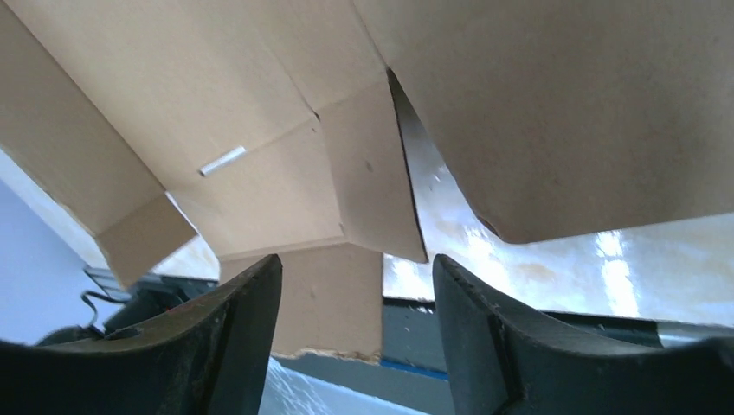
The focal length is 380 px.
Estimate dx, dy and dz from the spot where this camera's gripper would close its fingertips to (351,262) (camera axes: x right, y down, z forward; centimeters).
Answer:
(-0.5, 0.8, 5.6)

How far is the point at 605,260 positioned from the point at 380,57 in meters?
0.108

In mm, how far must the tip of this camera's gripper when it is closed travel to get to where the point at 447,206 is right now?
44

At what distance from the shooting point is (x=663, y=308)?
0.133 metres

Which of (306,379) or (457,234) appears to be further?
(306,379)

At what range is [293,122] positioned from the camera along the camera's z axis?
17.2cm

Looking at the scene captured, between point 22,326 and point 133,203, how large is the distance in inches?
21.85

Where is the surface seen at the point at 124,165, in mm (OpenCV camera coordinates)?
(-178, -33, 271)

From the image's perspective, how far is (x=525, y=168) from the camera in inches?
5.02

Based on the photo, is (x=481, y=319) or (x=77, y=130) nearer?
(x=481, y=319)

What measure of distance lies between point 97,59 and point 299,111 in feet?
0.485

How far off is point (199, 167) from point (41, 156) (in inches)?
4.42

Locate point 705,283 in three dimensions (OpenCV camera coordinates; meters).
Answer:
(0.110, 0.024, 0.120)

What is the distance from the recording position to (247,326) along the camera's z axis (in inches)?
4.04

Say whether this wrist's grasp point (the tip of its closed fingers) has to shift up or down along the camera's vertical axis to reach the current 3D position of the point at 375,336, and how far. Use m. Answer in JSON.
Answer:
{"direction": "down", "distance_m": 0.042}

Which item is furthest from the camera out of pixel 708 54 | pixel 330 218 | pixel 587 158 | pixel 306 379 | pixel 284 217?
pixel 306 379

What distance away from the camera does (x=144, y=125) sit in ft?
0.791

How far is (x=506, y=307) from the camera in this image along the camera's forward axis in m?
0.091

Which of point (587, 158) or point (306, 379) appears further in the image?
point (306, 379)

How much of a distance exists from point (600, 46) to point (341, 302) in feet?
0.520

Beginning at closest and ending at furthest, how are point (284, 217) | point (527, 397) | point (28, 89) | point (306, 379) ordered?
point (527, 397) < point (284, 217) < point (28, 89) < point (306, 379)

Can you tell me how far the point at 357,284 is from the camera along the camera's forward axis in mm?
199

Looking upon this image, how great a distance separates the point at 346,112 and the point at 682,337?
0.153 metres

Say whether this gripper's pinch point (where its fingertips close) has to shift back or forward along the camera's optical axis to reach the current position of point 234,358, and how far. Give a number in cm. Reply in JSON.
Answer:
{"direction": "back", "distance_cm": 5.7}

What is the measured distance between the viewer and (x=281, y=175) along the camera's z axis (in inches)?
7.89

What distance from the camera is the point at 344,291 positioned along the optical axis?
20.2cm

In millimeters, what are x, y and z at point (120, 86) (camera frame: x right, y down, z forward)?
(-150, -76, 226)
